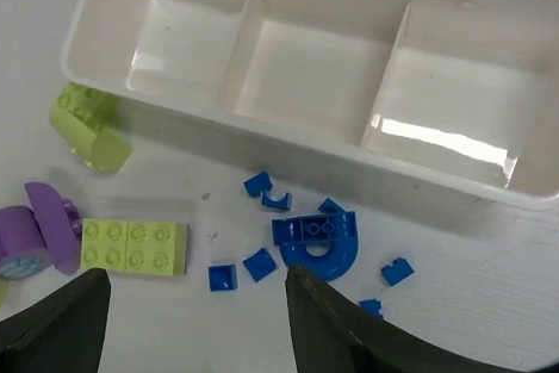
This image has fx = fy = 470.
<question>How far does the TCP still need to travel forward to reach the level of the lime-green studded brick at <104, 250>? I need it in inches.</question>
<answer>That'd be 3.5 inches.</answer>
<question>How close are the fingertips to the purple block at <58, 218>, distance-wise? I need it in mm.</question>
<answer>188 millimetres.</answer>
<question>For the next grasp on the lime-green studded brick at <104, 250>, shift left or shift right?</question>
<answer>That's left.</answer>
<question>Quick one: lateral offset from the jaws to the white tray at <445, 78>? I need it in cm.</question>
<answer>I'd say 13.9 centimetres right.</answer>
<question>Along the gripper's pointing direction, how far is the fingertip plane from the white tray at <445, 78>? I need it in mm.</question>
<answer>151 millimetres.</answer>
